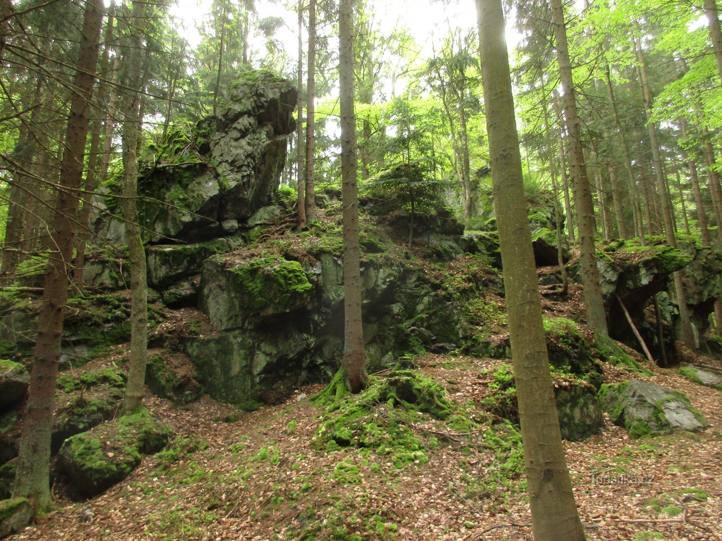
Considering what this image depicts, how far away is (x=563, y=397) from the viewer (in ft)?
22.2

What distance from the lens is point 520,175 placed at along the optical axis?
9.68 feet

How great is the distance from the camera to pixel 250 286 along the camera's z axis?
9.18m

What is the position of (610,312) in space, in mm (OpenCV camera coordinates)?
(8579, 1436, 12055)

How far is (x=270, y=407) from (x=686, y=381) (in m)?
11.3

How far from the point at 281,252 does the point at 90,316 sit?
498cm

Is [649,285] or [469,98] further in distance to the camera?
[469,98]

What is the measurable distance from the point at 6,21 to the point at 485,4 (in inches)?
161

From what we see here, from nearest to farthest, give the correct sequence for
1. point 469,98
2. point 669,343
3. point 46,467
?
1. point 46,467
2. point 669,343
3. point 469,98

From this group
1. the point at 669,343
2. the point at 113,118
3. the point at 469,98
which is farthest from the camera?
the point at 469,98

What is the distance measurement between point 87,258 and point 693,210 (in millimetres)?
34965

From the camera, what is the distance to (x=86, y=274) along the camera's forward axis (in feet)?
32.6

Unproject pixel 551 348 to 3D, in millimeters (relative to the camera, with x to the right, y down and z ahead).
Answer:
(4360, 1777, 8031)

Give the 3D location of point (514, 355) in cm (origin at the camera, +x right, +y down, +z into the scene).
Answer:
(126, 70, 289)

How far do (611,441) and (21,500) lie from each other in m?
9.64

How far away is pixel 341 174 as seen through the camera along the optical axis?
364 inches

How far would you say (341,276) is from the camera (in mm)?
10461

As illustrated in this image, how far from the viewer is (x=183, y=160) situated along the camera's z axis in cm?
1145

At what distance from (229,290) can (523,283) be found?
322 inches

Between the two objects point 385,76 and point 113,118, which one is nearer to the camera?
point 113,118

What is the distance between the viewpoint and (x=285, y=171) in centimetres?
2070

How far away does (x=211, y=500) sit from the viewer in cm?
507

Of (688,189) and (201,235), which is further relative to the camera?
(688,189)
